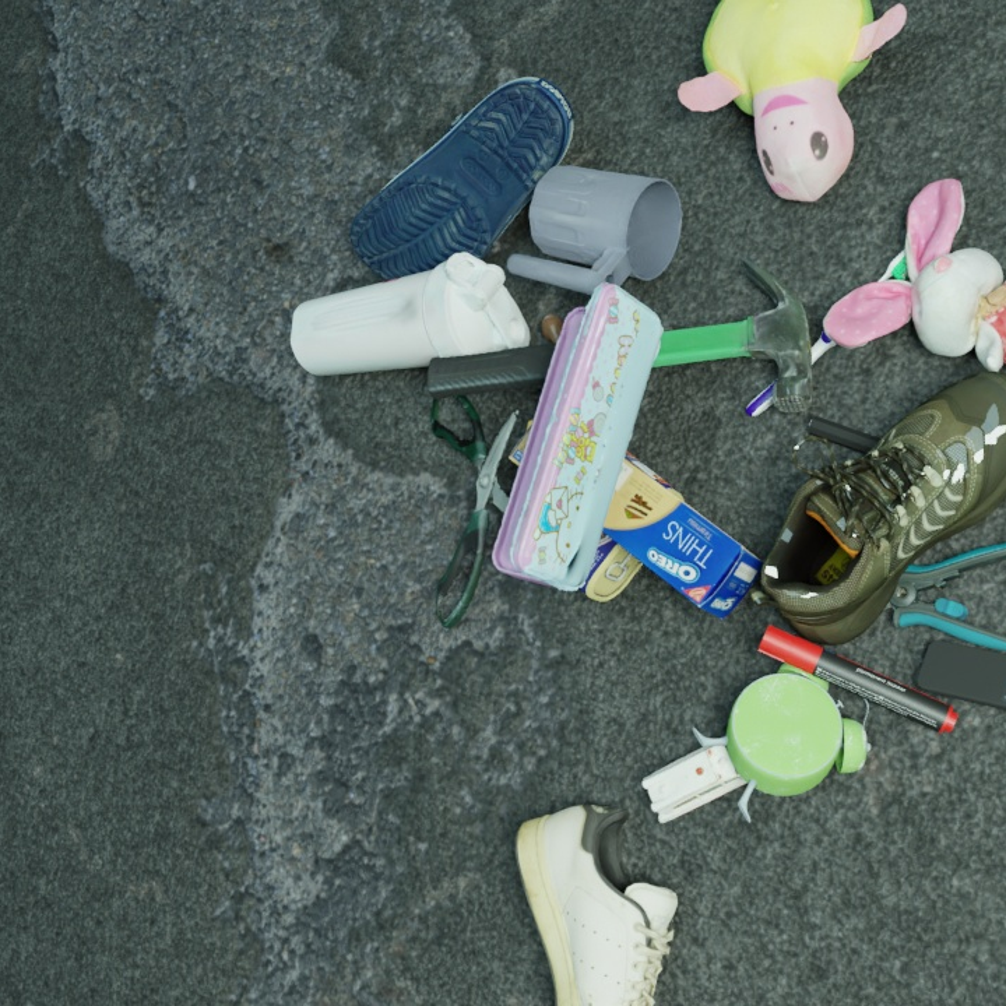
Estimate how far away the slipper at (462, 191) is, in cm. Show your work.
Edge pixels: (375, 273), (566, 102)
Real size parallel to the image plane ≈ 23.1 cm
Apparent size = √((566 - 375)² + (273 - 102)²) = 256 px
Focal length ≈ 1280 px
Depth = focal length · real size / apparent size = 1280 · 23.1 / 256 = 115.5 cm
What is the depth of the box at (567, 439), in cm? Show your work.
Edge pixels: (623, 289), (534, 582)
Real size parallel to the image plane ≈ 21.9 cm
Apparent size = √((623 - 534)² + (582 - 289)²) = 306 px
Depth = focal length · real size / apparent size = 1280 · 21.9 / 306 = 91.6 cm
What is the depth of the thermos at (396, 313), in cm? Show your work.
Edge pixels: (290, 346), (515, 301)
Real size parallel to the image plane ≈ 20.6 cm
Apparent size = √((515 - 290)² + (346 - 301)²) = 229 px
Depth = focal length · real size / apparent size = 1280 · 20.6 / 229 = 115.1 cm
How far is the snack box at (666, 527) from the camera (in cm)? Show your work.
Edge pixels: (606, 517), (760, 564)
Real size parallel to the image plane ≈ 12.1 cm
Apparent size = √((760 - 606)² + (564 - 517)²) = 161 px
Depth = focal length · real size / apparent size = 1280 · 12.1 / 161 = 96.2 cm
